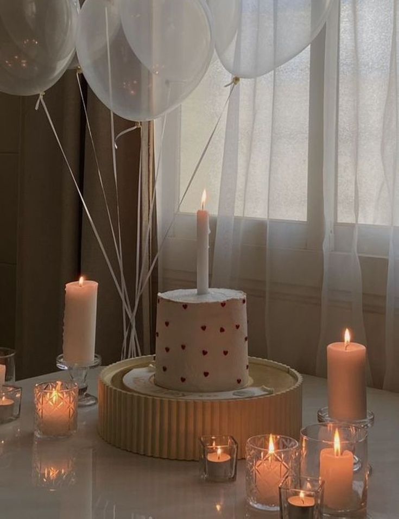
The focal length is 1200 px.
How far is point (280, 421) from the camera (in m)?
1.700
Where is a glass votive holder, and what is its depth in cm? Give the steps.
Position in the image: (268, 468)
Edge pixels: (258, 508), (277, 435)
Size in the image = sqrt((277 - 258)^2 + (508 - 435)^2) = 75 px
Real size: about 9.7 cm
Distance from the camera = focal length * real size / size in the image = 1200 * 9.7 / 75 = 155.2 cm
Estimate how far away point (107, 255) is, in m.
2.520
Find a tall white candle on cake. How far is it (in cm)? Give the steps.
Position in the image: (203, 248)
Edge pixels: (202, 293), (204, 189)
Size in the image = sqrt((204 - 202)^2 + (293 - 189)^2) = 104 px
Real size: about 15.3 cm
Distance from the camera = focal length * real size / size in the image = 1200 * 15.3 / 104 = 176.5 cm
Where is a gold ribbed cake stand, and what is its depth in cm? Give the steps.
Position in the image: (196, 416)
Edge pixels: (100, 419), (300, 406)
Size in the image = sqrt((300 - 100)^2 + (419 - 406)^2) = 200 px
Real size: about 28.3 cm
Distance from the camera = focal length * real size / size in the image = 1200 * 28.3 / 200 = 169.8 cm
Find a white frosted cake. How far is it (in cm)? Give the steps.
Position in the image: (202, 340)
Edge pixels: (202, 391), (203, 295)
Size in the image = sqrt((203 - 202)^2 + (391 - 295)^2) = 96 px
Real size: about 13.9 cm
Distance from the camera = focal length * real size / size in the image = 1200 * 13.9 / 96 = 173.8 cm
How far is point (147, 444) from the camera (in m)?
1.692
